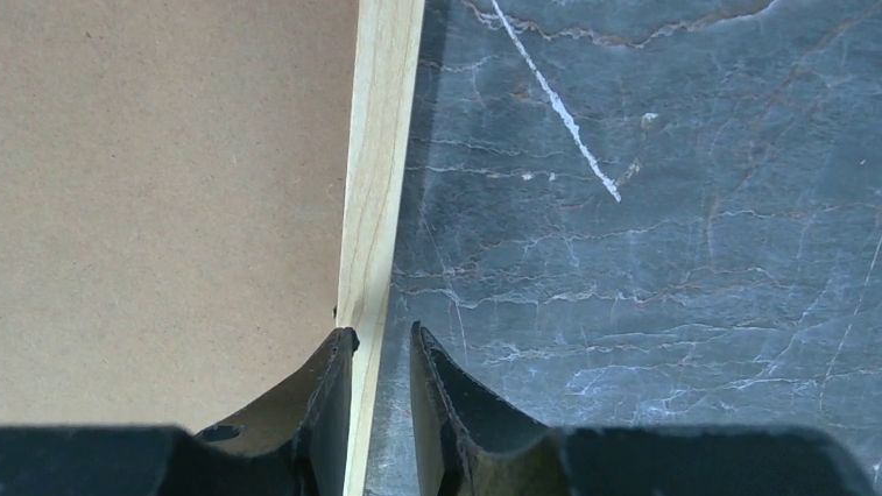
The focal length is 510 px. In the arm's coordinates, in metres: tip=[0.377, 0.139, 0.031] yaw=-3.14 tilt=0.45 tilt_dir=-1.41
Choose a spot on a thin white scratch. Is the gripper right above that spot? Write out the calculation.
Thin white scratch: at (550, 93)
Going straight down, the gripper lands at: (383, 319)
Offset right in the picture: about 0.044 m
Offset up in the picture: about 0.067 m
Picture right, in the arm's axes = (cos(yaw), sin(yaw)) = (cos(-3.14), sin(-3.14)) = (-1.000, -0.002)
Picture up, in the arm's axes = (-sin(yaw), cos(yaw)) = (0.002, -1.000)
Move = offset right * picture right + offset up * picture up = 0.044 * (-1.000, -0.002) + 0.067 * (0.002, -1.000) = (-0.044, -0.067) m
New position = tip + move = (0.377, 0.139) + (-0.044, -0.067) = (0.333, 0.072) m
Length of the move = sqrt((-0.044)^2 + (-0.067)^2) = 0.080 m
Lined up (within 0.02 m)? 0.080 >= 0.02, so no
